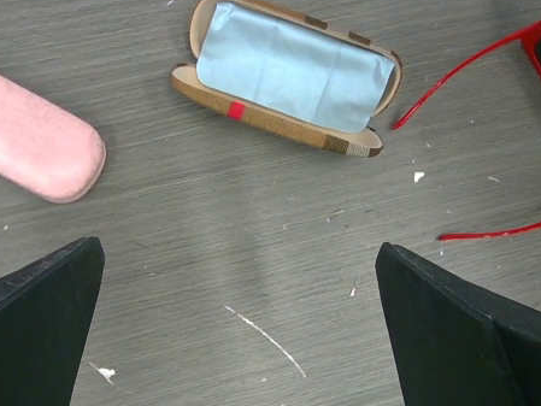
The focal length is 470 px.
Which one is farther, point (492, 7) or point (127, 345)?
point (492, 7)

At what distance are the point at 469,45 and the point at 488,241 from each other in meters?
0.165

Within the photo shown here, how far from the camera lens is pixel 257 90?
0.355 metres

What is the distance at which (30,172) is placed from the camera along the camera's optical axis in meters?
0.302

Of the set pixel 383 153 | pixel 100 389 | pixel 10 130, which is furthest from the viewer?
pixel 383 153

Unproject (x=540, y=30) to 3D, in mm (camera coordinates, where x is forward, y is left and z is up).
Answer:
(387, -218, 139)

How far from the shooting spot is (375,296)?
0.368m

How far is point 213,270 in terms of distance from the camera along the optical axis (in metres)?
0.350

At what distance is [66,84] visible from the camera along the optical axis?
0.347m

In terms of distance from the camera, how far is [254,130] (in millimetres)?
366

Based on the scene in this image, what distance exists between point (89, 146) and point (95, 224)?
0.196ft

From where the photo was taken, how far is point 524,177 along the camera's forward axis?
39.9 cm

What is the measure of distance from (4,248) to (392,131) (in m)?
0.308

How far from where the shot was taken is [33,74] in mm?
344

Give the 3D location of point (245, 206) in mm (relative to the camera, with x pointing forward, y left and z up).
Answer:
(359, 20, -3)

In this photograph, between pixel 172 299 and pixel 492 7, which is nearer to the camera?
pixel 172 299

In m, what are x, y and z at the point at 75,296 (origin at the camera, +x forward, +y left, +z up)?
(0.124, 0.052, -0.025)

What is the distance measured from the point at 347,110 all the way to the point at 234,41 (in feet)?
0.321

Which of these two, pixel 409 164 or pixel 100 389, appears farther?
pixel 409 164

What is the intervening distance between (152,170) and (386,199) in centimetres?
18.3

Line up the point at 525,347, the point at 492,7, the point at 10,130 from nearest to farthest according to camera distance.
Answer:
the point at 525,347 < the point at 10,130 < the point at 492,7

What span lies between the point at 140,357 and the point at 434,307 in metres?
0.277

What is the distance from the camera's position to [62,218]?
336mm
